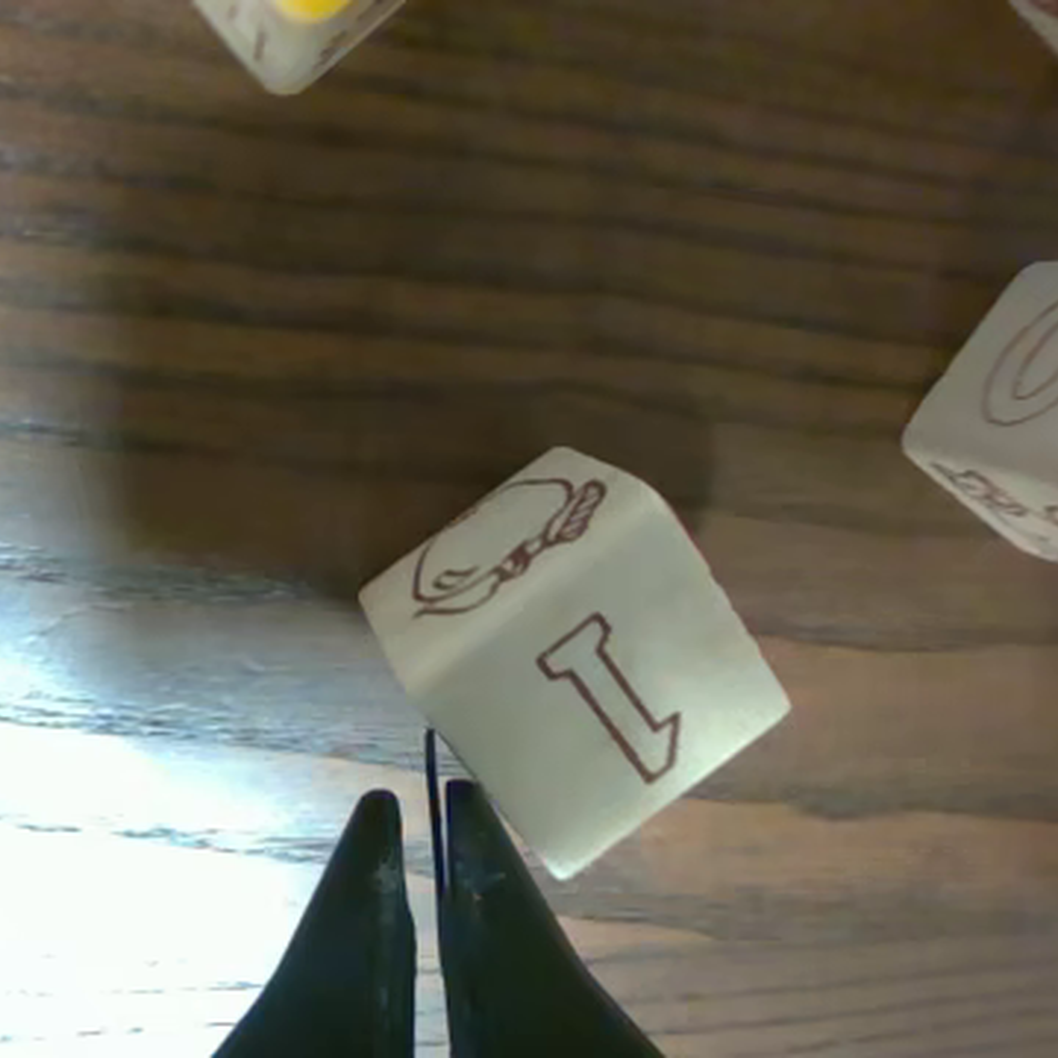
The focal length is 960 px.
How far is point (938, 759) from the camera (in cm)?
14.0
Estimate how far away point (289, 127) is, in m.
0.10
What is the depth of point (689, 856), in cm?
13.5
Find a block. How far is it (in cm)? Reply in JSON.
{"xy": [565, 642], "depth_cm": 9.0}
